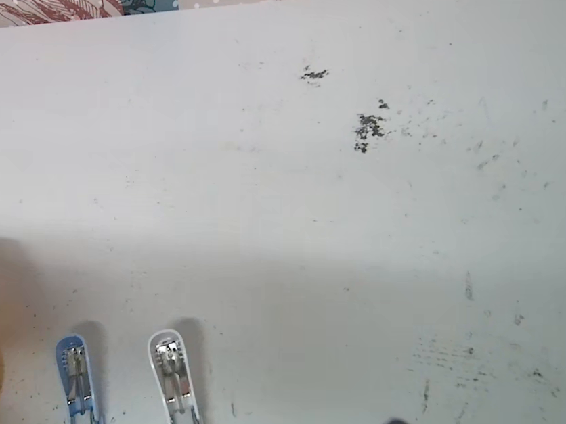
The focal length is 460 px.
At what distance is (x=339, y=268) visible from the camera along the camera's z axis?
0.399m

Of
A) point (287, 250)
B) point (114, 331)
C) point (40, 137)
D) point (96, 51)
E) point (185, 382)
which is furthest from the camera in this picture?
point (96, 51)

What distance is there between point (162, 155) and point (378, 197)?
0.210 meters

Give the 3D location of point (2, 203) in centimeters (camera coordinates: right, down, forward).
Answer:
(-30.4, -0.7, 44.0)

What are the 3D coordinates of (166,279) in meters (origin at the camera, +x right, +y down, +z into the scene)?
(-0.103, 0.056, 0.392)

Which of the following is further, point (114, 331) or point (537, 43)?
point (537, 43)

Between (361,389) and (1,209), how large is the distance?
37.7 cm

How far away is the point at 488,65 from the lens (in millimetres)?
515

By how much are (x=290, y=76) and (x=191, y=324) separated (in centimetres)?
28.4

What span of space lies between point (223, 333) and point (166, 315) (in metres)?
0.050

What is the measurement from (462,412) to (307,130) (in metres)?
0.254

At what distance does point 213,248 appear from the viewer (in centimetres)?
40.8

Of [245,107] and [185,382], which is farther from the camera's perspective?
[245,107]

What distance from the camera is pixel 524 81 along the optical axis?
0.501 meters

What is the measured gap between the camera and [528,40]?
0.532 m

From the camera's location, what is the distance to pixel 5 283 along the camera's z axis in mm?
388

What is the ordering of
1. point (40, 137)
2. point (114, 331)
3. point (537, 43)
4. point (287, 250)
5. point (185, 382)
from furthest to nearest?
point (537, 43)
point (40, 137)
point (287, 250)
point (114, 331)
point (185, 382)

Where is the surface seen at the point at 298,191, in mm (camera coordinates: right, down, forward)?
(9, -18, 439)

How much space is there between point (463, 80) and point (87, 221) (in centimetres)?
39.0

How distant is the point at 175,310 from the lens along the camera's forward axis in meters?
0.378

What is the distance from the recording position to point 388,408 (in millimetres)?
344

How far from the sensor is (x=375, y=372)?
356 mm
